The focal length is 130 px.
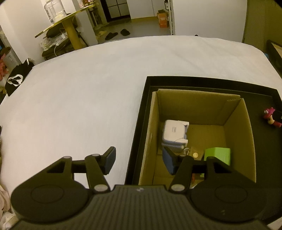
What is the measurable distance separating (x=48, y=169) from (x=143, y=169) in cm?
9.7

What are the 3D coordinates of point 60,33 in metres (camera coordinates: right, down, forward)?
(-0.898, -0.972, 1.068)

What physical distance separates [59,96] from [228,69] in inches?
22.96

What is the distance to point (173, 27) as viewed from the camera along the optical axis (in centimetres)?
122.8

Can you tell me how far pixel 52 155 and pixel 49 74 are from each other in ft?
1.648

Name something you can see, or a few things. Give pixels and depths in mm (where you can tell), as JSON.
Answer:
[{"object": "open cardboard box", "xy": [153, 123]}, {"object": "green block", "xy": [218, 154], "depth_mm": 163}, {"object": "white bed", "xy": [88, 88], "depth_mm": 389}]

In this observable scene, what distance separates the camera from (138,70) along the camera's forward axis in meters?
0.387

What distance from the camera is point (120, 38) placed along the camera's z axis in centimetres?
160.4

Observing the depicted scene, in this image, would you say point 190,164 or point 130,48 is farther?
point 130,48

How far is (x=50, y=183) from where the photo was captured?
0.175 feet

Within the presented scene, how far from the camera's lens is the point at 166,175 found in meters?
0.203

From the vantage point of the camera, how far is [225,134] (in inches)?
8.48

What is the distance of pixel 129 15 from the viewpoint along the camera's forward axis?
2229 mm

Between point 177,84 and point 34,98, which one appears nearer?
point 177,84

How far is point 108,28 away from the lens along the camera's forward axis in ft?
6.773

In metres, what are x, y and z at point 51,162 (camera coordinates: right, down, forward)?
(-0.221, 0.109, 0.265)

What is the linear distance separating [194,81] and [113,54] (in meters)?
0.361

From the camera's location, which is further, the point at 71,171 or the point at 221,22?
the point at 221,22
